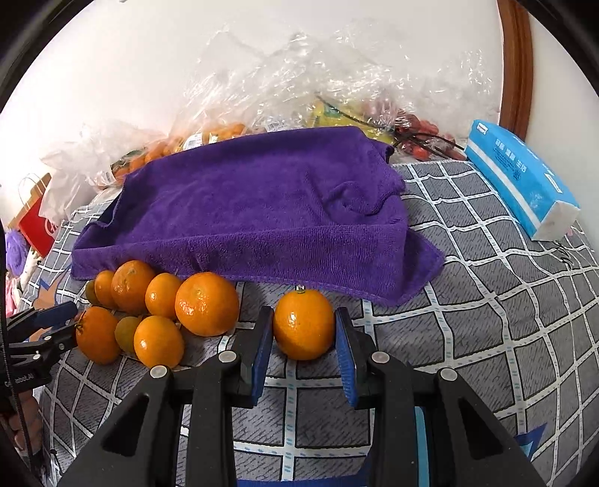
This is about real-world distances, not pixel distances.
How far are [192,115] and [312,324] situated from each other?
1.386 ft

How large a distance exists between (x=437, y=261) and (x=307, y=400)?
0.397 feet

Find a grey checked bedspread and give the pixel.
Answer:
[487,300]

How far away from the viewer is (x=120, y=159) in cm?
29.3

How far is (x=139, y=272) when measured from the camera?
14.1 cm

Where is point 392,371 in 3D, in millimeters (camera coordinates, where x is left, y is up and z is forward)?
(-29, -39, 66)

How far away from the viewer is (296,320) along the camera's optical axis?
0.102 metres

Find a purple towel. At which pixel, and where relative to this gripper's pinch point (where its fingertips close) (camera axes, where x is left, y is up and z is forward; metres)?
(262, 210), offset (0.040, 0.078, 0.079)

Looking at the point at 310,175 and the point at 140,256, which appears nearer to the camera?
the point at 140,256

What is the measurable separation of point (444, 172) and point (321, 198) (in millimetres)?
153

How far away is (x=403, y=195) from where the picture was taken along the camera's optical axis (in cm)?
20.1

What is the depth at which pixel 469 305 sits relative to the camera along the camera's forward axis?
0.379 feet

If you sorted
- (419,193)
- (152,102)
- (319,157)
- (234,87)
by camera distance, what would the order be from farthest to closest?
(152,102) → (234,87) → (319,157) → (419,193)

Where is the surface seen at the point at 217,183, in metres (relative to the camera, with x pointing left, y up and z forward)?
(0.107, 0.089, 0.260)

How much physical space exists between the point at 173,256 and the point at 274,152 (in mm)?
199

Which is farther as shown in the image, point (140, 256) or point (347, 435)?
point (140, 256)

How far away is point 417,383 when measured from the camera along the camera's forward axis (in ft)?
0.204

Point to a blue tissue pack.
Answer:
(520, 176)

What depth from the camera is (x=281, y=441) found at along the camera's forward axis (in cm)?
8.6

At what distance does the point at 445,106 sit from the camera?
0.266 metres
